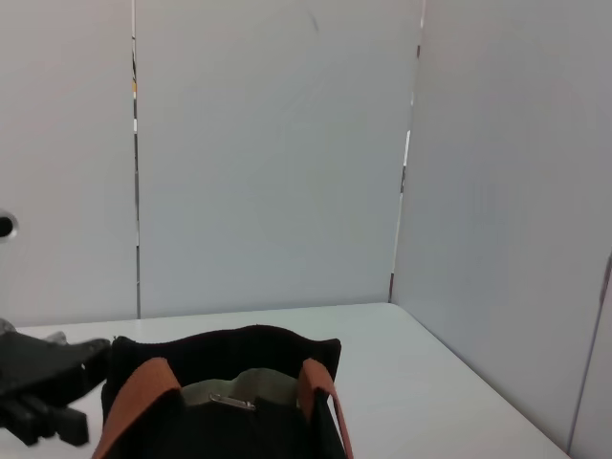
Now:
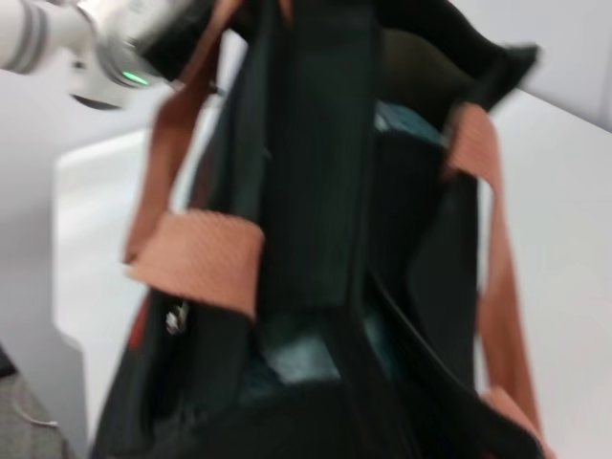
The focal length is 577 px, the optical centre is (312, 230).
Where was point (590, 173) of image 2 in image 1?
out of view
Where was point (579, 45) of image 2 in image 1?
[562, 367]
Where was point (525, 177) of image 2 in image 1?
out of view
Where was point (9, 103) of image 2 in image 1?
out of view
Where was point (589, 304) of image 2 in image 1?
out of view
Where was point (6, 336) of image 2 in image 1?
out of view
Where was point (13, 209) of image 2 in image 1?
out of view
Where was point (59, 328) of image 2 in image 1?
out of view
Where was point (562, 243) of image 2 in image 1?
out of view
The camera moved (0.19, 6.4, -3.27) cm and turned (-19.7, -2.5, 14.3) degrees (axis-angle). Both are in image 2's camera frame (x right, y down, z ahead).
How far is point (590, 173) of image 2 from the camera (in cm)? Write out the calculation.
Match in image 1: out of view, so can't triangulate
Depth by eye ≈ 58.8 cm
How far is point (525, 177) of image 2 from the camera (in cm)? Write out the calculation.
Match in image 1: out of view, so can't triangulate
Depth by eye ≈ 60.0 cm
